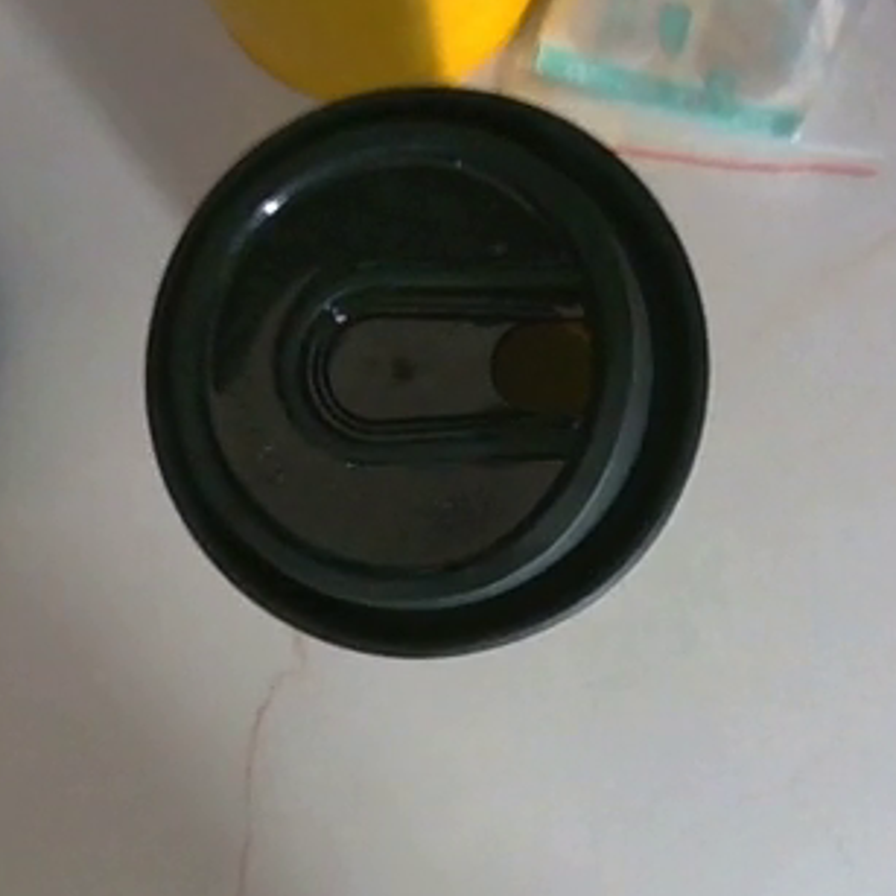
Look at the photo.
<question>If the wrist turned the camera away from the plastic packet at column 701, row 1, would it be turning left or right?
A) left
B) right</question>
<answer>A</answer>
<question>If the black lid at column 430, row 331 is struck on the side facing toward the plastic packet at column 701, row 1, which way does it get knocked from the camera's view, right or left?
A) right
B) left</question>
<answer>B</answer>
